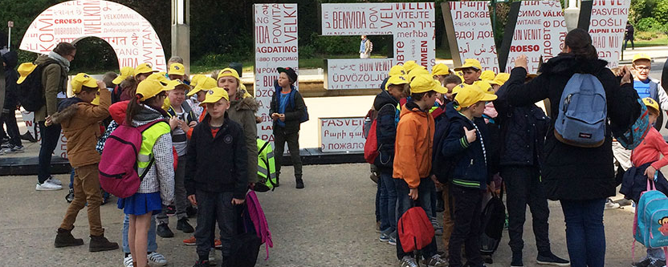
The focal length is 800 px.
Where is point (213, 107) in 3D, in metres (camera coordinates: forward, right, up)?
(5.70, -0.86, 0.19)

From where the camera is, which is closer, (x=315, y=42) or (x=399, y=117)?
(x=399, y=117)

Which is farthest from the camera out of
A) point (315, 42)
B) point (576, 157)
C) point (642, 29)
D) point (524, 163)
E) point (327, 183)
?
point (642, 29)

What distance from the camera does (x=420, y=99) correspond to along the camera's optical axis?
19.4 feet

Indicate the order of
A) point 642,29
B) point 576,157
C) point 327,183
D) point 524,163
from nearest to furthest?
point 576,157
point 524,163
point 327,183
point 642,29

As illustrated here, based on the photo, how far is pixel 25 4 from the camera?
2955 cm

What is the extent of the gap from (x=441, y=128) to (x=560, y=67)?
3.31 ft

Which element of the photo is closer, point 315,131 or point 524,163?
point 524,163

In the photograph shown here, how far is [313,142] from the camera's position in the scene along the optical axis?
41.2ft

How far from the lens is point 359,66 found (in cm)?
1102

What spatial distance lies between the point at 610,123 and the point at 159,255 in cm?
355

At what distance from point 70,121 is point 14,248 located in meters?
1.18

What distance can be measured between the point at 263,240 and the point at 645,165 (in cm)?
298

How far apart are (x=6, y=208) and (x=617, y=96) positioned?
20.4 feet

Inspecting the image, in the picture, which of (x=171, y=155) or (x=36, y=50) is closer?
(x=171, y=155)

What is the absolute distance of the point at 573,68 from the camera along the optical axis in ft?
16.7

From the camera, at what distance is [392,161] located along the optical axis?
20.6 feet

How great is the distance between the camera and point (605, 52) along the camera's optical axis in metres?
11.5

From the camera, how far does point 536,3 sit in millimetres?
11203

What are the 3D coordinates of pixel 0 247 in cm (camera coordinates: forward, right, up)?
(680, -284, -97)

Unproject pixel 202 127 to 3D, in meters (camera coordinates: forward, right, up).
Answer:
(5.77, -0.95, 0.05)

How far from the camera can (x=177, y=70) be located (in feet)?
26.3

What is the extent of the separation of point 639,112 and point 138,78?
173 inches
